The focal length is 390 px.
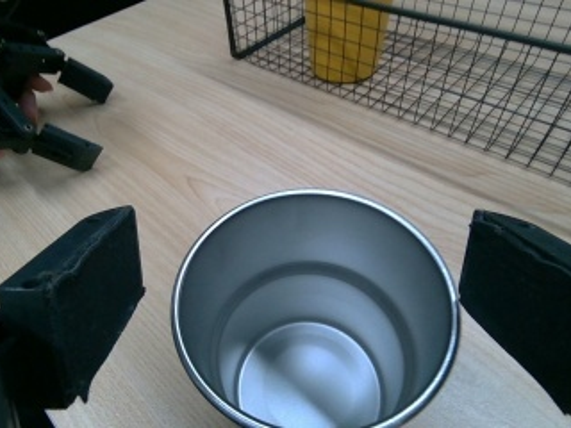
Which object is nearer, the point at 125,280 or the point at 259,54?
the point at 125,280

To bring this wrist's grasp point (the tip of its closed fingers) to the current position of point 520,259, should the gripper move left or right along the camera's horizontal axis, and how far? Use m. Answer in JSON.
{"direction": "right", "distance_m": 0.040}

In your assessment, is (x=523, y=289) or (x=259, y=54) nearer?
(x=523, y=289)

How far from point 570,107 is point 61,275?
35.1cm

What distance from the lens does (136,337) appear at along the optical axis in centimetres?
19.0

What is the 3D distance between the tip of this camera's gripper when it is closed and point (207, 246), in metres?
0.03

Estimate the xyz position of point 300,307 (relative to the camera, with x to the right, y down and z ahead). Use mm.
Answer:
(6, 40, 165)

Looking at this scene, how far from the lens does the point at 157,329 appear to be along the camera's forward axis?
0.633ft

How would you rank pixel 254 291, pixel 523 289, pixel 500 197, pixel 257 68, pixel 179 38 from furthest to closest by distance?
pixel 179 38 > pixel 257 68 > pixel 500 197 > pixel 254 291 > pixel 523 289

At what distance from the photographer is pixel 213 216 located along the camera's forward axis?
0.795 feet

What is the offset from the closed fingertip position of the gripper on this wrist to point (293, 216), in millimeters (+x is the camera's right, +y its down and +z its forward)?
(-1, -5, 28)

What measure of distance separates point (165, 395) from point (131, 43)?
1.268ft

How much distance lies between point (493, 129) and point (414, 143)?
0.192 feet

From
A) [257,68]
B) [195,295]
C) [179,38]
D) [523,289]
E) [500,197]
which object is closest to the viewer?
[523,289]

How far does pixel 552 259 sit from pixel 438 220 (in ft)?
0.55

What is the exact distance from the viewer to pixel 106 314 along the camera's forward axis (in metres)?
0.07

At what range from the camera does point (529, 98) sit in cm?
30.5

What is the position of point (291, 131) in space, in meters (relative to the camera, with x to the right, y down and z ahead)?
(0.004, -0.063, 0.297)

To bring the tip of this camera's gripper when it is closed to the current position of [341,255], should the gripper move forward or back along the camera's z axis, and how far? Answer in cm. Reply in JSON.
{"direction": "forward", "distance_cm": 3.7}

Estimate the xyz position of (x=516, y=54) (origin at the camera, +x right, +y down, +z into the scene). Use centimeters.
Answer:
(20.6, -14.3, 35.5)

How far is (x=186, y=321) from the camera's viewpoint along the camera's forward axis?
11.7cm

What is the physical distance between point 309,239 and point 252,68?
0.27 metres

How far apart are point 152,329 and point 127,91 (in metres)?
0.25

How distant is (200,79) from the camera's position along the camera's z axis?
1.179 feet

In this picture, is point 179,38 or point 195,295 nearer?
point 195,295

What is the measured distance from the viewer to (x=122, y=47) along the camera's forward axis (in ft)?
1.37

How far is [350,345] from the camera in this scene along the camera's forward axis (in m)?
0.17
